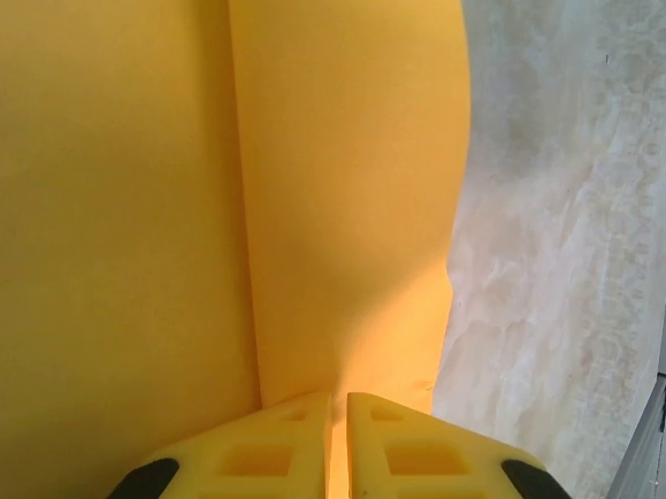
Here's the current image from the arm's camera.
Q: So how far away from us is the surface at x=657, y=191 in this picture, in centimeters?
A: Depth: 34.7 centimeters.
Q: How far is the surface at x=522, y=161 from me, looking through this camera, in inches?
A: Roughly 6.2 inches from the viewpoint.
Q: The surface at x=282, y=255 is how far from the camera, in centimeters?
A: About 8.4 centimeters from the camera.
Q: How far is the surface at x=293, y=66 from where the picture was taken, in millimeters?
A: The surface at x=293, y=66 sits about 79 millimeters away.
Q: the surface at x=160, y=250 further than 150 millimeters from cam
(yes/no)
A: No
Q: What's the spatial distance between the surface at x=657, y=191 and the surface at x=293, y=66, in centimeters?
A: Roughly 37.3 centimeters.
